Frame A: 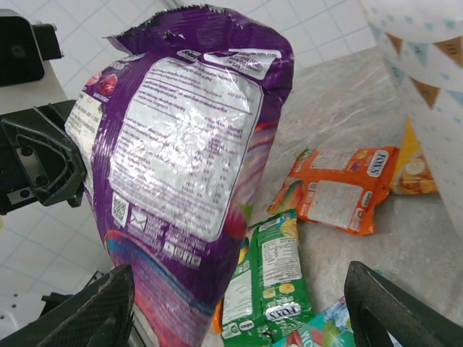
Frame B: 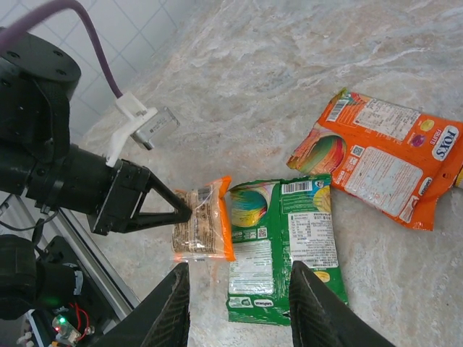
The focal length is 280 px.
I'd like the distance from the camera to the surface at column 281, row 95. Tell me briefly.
Close to 440 millimetres.

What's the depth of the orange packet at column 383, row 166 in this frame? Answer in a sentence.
That's 310 millimetres.

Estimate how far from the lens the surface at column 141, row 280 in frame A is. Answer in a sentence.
The depth is 118 millimetres.

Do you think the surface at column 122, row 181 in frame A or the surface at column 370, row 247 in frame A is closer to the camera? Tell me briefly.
the surface at column 122, row 181 in frame A

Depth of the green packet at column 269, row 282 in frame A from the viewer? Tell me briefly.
345 millimetres, roughly.

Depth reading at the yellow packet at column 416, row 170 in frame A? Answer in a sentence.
I'd say 322 millimetres.

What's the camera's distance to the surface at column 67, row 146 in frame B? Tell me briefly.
Close to 219 millimetres.

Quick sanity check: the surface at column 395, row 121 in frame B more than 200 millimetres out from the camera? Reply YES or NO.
YES

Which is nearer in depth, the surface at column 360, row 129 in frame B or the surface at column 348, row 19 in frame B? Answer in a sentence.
The closer one is the surface at column 360, row 129 in frame B.

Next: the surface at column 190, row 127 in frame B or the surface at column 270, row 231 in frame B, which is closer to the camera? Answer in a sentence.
It looks like the surface at column 270, row 231 in frame B is nearer.

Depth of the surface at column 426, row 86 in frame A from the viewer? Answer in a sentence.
Its depth is about 114 millimetres.

